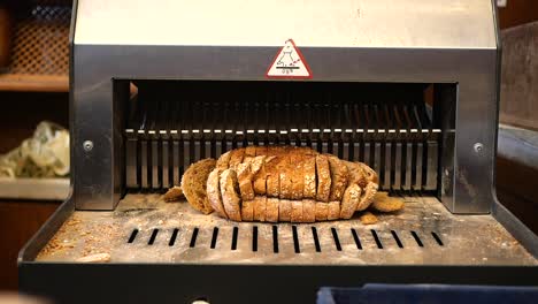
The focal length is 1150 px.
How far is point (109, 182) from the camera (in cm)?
158.6
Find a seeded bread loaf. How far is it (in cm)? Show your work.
Position in the image: (281, 185)
Opposite edges: (182, 183), (400, 206)
Apparent span = sqrt((400 - 182)**2 + (206 - 183)**2) = 219 px
True span ~ 29.2 cm
Distance = focal length * true span / apparent span = 1150 * 29.2 / 219 = 153.3 cm
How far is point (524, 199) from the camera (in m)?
2.012
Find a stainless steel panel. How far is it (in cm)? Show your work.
Position in the image: (233, 69)
Opposite edges: (75, 104), (496, 100)
Apparent span = sqrt((496 - 75)**2 + (104 - 100)**2) = 421 px
True span ~ 57.4 cm
Distance = focal length * true span / apparent span = 1150 * 57.4 / 421 = 156.8 cm
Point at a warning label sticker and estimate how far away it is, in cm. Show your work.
Position in the image: (289, 63)
Opposite edges: (269, 67), (305, 61)
Apparent span = sqrt((305 - 269)**2 + (67 - 61)**2) = 36 px
True span ~ 4.9 cm
Distance = focal length * true span / apparent span = 1150 * 4.9 / 36 = 156.5 cm
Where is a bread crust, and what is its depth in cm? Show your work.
Position in the image: (198, 184)
Opposite edges: (197, 209), (200, 160)
Apparent span = sqrt((200 - 197)**2 + (209 - 160)**2) = 49 px
True span ~ 6.7 cm
Distance = focal length * true span / apparent span = 1150 * 6.7 / 49 = 157.2 cm
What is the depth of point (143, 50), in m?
1.564
